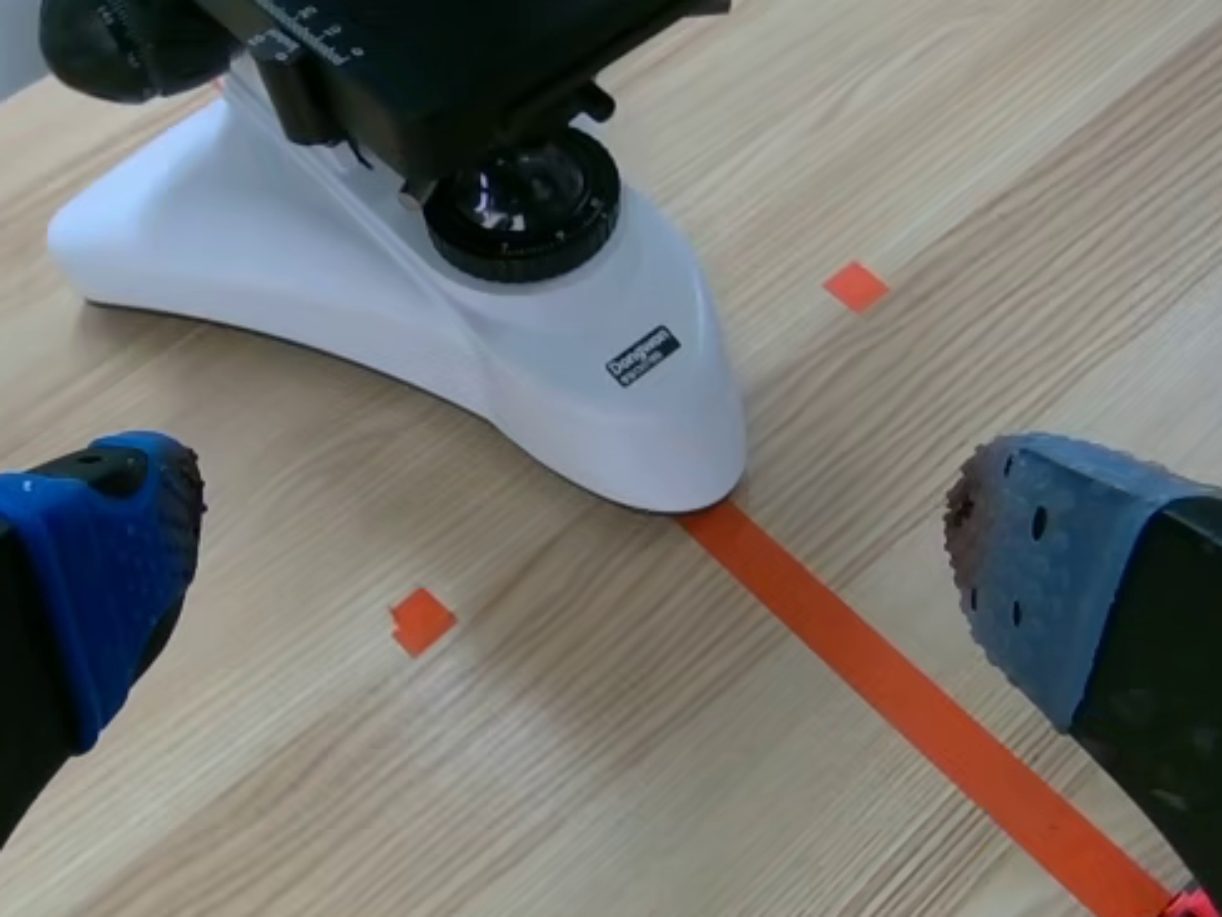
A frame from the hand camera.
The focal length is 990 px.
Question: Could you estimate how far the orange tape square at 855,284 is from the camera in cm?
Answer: ~38.8 centimeters

